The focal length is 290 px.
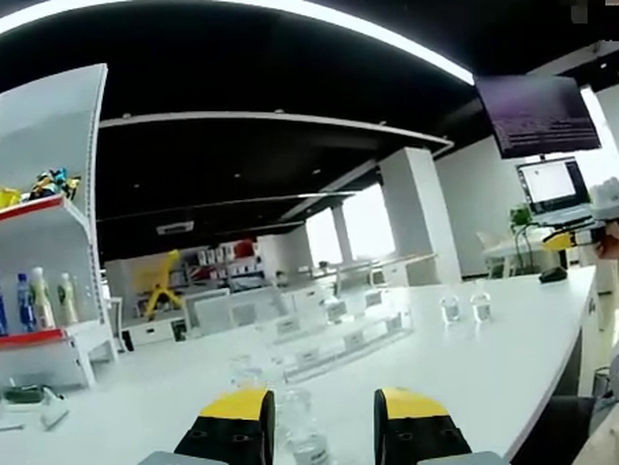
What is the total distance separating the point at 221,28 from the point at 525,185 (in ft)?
7.997

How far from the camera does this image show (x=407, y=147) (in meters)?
4.689

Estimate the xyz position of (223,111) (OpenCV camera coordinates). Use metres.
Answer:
(-0.927, -1.304, 2.849)

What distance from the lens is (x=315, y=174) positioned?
5430 millimetres

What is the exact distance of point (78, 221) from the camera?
758 millimetres

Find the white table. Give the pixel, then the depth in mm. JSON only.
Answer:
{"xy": [149, 423], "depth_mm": 360}

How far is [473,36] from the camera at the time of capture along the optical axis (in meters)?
2.239

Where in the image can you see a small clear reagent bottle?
(307,434)

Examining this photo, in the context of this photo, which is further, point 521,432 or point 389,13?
point 389,13

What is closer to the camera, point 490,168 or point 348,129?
point 348,129

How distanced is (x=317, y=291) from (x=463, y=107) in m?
3.552

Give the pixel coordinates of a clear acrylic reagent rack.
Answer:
(334, 338)

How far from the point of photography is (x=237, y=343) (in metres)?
0.930

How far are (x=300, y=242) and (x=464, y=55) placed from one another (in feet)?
15.379

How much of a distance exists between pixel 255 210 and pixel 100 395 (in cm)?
549.5

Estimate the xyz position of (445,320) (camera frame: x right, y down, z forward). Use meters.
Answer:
(0.331, 0.211, 0.628)

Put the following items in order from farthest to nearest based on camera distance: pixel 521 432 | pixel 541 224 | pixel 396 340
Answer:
pixel 541 224 → pixel 396 340 → pixel 521 432

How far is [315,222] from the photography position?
599.0 centimetres

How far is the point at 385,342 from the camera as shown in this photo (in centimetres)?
59.6

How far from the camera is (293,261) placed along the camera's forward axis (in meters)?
6.109
